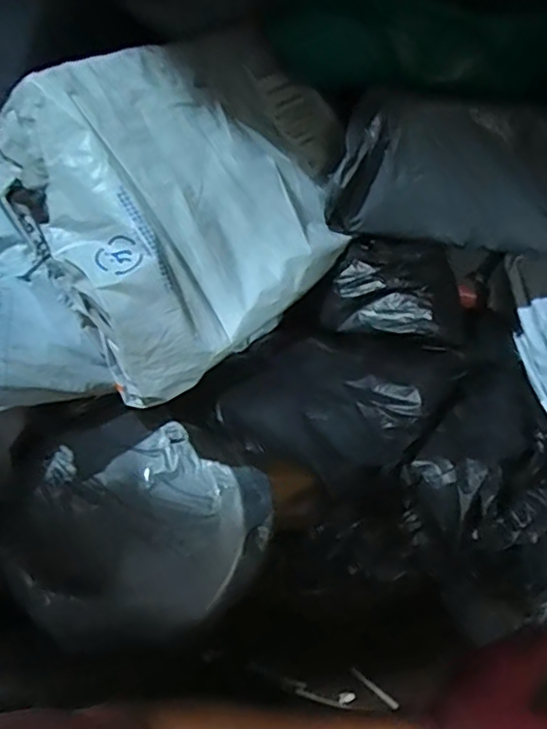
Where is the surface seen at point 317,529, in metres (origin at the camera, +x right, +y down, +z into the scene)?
(0.040, 0.151, 0.560)

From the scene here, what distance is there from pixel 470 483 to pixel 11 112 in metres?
0.468

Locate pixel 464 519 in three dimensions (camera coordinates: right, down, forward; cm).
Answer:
(15.3, 12.4, 48.6)

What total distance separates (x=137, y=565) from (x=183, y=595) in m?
0.052

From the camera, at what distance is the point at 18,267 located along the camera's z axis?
54.4 centimetres

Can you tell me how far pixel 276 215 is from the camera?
0.545m

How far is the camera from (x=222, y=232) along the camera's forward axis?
0.519 meters

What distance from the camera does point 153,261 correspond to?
458 millimetres

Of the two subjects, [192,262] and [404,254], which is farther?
[404,254]

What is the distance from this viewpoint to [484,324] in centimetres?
65.4

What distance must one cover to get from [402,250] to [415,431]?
170 mm

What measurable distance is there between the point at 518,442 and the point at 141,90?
1.498 feet

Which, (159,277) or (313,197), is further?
(313,197)

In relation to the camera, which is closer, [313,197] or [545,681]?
[545,681]

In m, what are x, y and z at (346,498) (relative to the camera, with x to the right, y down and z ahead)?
(0.067, 0.123, 0.558)

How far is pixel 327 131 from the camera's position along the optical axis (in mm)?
624

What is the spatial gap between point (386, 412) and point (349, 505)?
11.0cm

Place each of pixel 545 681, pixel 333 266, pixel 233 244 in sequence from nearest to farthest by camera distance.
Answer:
pixel 545 681
pixel 233 244
pixel 333 266

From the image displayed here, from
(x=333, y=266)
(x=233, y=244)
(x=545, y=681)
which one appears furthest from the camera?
(x=333, y=266)

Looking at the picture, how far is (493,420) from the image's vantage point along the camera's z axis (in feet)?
1.883

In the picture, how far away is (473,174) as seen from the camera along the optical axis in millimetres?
535

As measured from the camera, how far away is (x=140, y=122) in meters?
0.490

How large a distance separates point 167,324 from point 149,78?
0.209 metres
